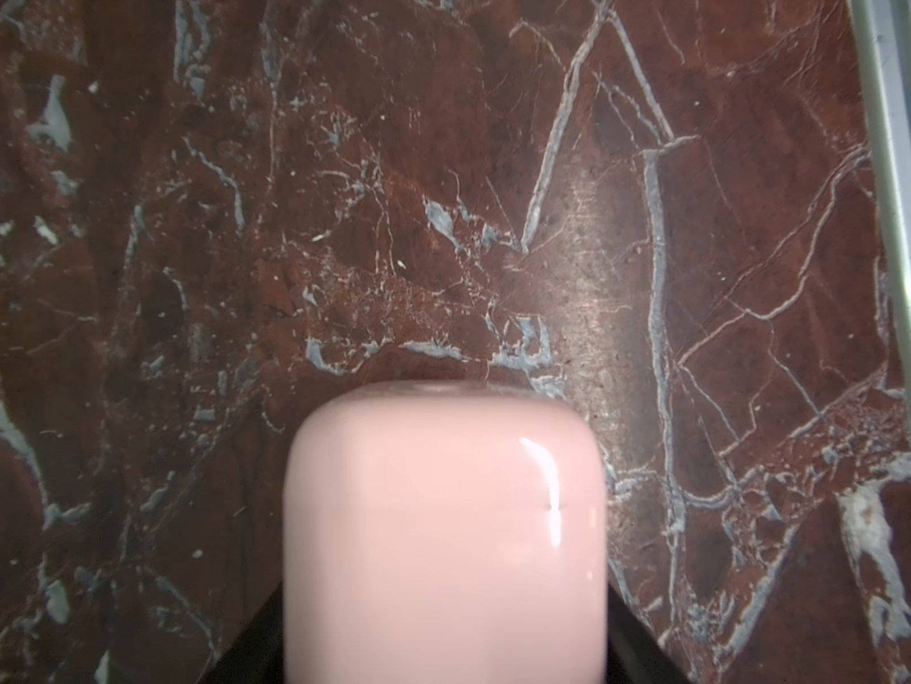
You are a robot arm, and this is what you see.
how much distance between gripper fingers and the pink pencil sharpener at 445,533
(in cm) Answer in a sentence.
I estimate 4.4 centimeters.
